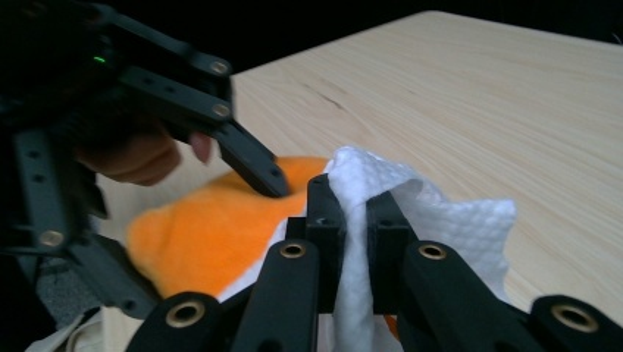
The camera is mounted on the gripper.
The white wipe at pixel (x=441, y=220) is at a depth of 0.10 metres.
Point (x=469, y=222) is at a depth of 0.10 metres.
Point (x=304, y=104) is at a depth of 0.38 metres.
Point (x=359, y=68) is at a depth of 0.44 metres.
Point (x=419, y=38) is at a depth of 0.49 metres.
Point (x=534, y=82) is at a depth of 0.35 metres.
